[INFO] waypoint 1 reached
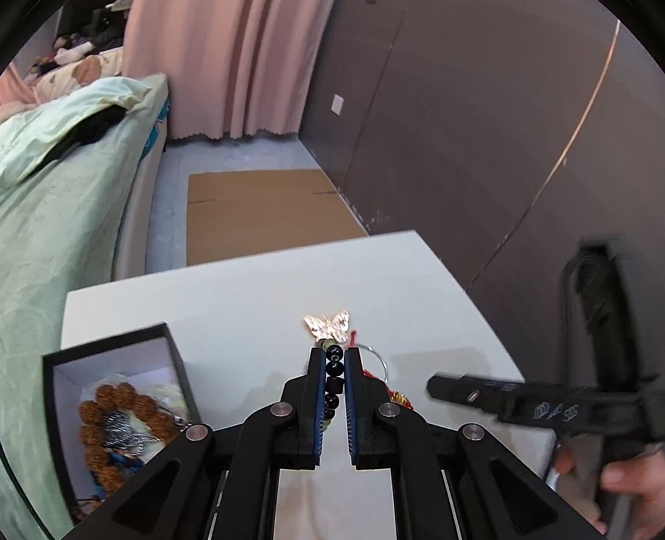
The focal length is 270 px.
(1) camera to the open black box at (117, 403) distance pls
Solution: 0.121 meters.
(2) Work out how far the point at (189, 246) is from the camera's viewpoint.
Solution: 0.814 meters.
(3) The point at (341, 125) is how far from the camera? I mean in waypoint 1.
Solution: 1.128 meters.
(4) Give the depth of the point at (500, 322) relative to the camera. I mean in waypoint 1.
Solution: 0.584 meters.
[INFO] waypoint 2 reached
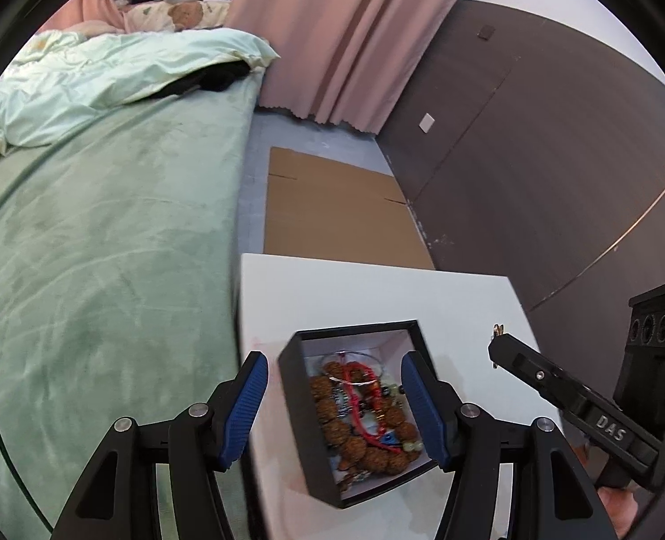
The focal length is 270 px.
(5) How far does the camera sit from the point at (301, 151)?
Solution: 1.228 meters.
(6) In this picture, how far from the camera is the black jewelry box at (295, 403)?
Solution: 0.165 meters.
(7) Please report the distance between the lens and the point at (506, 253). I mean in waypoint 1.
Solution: 0.556 meters.
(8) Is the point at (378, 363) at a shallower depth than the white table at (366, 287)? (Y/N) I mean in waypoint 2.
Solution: Y.
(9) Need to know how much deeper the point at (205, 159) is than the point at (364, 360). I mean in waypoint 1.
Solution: 0.982 meters.
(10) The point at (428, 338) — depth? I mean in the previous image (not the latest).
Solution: 0.252 meters.
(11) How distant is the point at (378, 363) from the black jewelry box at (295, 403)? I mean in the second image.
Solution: 0.095 meters.
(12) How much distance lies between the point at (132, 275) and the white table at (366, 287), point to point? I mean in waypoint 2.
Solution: 0.230 meters.
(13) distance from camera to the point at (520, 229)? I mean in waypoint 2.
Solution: 0.704 meters.
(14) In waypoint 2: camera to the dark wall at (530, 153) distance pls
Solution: 0.656 meters.
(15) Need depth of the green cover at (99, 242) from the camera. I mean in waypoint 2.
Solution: 0.192 meters.
